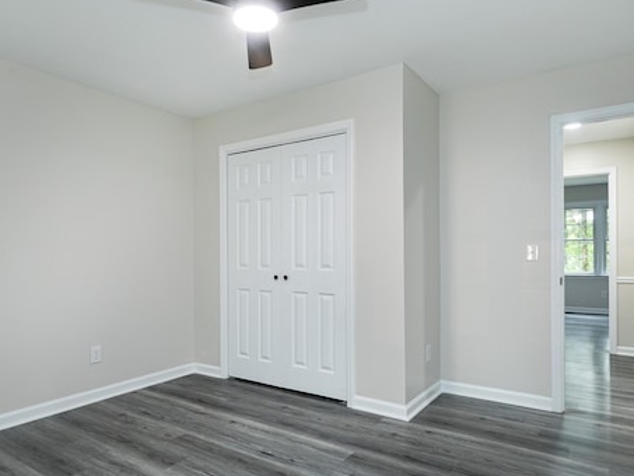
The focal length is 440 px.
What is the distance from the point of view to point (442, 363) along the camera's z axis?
11.8 feet

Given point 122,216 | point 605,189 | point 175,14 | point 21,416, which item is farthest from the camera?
point 605,189

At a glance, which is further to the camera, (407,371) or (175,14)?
(407,371)

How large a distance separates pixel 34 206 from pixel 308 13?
7.40 feet

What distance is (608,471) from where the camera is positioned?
230 centimetres

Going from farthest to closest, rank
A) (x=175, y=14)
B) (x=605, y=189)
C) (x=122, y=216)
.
(x=605, y=189) > (x=122, y=216) > (x=175, y=14)

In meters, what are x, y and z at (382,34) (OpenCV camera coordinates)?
(0.39, -1.22, 2.69)

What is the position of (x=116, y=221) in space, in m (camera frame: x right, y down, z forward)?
(-1.64, -0.13, 3.60)

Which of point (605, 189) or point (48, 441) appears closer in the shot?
point (48, 441)

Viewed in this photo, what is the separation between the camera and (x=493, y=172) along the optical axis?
3454mm

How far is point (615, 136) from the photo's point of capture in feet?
16.8

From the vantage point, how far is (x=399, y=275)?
307 centimetres

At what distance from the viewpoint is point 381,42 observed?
2.80 metres

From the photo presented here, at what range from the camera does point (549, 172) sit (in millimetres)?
3231

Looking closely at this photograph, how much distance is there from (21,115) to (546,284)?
12.7 ft

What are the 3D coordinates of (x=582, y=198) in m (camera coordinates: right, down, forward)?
(5.02, -0.75, 8.52)

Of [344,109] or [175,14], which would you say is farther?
[344,109]

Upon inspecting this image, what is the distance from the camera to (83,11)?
7.90 feet

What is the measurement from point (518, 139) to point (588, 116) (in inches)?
17.8

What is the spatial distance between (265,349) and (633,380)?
326 centimetres

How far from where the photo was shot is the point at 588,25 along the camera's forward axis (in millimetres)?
2626

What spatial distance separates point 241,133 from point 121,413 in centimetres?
244

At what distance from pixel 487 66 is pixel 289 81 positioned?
4.67ft
